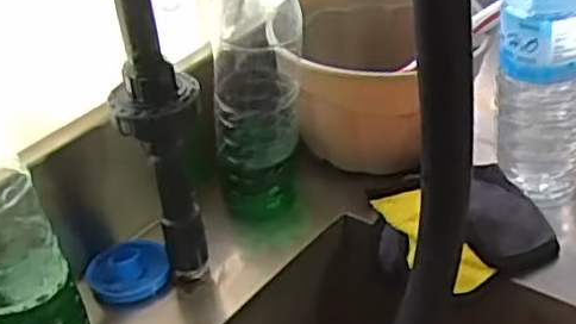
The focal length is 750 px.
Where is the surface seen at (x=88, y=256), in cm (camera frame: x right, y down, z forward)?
(-14.0, 6.6, 53.5)

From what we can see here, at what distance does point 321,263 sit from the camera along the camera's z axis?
553 millimetres

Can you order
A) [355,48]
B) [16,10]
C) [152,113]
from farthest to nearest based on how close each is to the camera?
[355,48] → [16,10] → [152,113]

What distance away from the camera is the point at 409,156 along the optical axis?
0.575m

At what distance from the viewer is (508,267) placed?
0.495m

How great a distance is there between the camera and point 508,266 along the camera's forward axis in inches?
19.48

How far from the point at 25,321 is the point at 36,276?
0.086ft

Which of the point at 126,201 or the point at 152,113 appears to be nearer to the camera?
the point at 152,113

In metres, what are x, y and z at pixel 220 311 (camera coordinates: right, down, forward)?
(-0.046, 0.103, 0.521)

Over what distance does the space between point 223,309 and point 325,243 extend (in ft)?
0.290

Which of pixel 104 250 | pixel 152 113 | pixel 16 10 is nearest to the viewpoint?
pixel 152 113

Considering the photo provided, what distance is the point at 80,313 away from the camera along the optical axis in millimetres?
480

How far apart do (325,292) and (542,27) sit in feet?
0.808

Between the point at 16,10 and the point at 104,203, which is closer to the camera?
the point at 16,10

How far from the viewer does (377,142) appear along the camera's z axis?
0.567 m

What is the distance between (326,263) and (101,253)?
6.36 inches

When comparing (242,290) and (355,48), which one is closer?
(242,290)

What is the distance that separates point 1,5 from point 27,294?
7.14 inches

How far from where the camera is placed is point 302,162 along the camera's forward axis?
60.5cm

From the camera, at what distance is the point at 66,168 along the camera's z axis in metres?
0.535

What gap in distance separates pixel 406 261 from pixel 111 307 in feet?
0.670

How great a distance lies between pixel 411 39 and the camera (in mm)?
674

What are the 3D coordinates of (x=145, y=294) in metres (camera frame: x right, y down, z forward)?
(-0.097, 0.091, 0.522)
